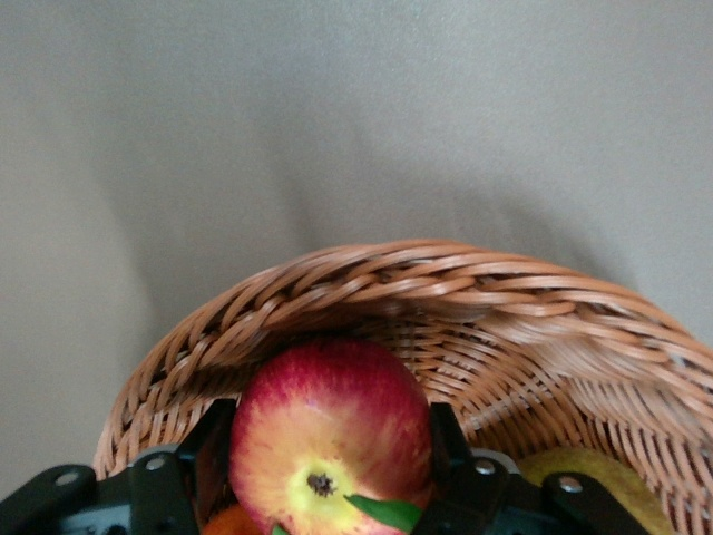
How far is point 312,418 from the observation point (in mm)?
115

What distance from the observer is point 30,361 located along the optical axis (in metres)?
0.21

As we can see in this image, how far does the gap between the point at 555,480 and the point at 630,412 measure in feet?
0.22

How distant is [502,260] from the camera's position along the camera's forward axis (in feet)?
0.38

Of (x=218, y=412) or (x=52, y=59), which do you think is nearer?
(x=218, y=412)

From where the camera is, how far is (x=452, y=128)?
17.1cm

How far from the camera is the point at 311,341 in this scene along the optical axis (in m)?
0.14

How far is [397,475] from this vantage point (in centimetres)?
11.5

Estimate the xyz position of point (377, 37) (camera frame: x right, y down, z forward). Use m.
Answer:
(0.007, -0.092, 0.167)

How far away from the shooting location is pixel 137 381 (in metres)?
0.14

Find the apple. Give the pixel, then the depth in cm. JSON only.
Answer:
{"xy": [331, 437], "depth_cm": 11.4}

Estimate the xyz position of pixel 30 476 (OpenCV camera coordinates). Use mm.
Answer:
(-169, 105, 221)

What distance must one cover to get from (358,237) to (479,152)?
0.196ft

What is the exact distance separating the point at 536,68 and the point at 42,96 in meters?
0.21

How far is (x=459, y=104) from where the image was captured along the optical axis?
169mm

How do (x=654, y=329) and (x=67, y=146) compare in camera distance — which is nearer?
(x=654, y=329)

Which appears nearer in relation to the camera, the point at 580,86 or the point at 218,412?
the point at 218,412

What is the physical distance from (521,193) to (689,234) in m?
0.07
